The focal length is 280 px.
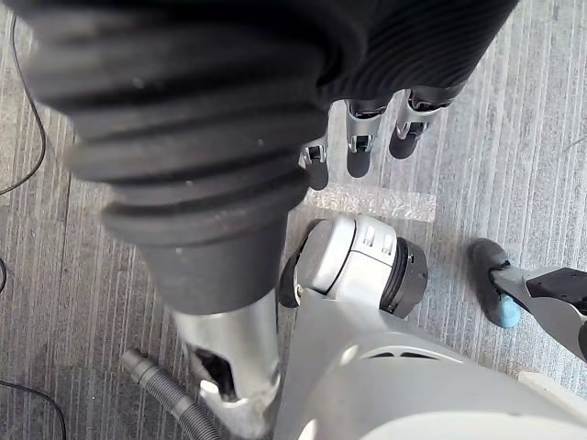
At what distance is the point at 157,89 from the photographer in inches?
1.72

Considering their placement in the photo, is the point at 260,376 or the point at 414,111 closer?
the point at 260,376

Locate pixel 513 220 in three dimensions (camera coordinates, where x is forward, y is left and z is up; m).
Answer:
(0.586, -0.479, 0.023)

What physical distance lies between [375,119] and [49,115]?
2.392 ft

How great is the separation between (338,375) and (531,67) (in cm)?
79.4

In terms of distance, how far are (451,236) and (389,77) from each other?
0.595 m

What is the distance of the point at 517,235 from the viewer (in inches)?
23.08

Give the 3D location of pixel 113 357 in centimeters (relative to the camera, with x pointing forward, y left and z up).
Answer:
(58.8, 36.8, -26.7)

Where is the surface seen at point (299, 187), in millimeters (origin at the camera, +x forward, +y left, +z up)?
(66, -3, 10)

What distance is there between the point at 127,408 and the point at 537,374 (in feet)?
2.882

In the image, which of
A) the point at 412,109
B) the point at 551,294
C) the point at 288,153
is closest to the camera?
the point at 288,153

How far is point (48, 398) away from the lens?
588mm

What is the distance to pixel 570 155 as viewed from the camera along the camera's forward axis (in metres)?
0.583

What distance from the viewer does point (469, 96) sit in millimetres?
579

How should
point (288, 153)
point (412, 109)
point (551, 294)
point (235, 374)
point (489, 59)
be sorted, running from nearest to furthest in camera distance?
point (288, 153) → point (235, 374) → point (412, 109) → point (551, 294) → point (489, 59)

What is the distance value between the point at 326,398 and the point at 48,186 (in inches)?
28.91

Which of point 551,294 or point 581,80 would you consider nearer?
point 551,294

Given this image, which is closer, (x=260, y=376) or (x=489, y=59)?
(x=260, y=376)

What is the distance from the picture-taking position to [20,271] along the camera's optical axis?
59.3cm

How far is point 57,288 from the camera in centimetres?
59.1

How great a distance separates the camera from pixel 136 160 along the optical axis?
0.048 metres

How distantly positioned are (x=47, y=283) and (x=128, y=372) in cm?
26.0

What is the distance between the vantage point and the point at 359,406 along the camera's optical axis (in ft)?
0.299
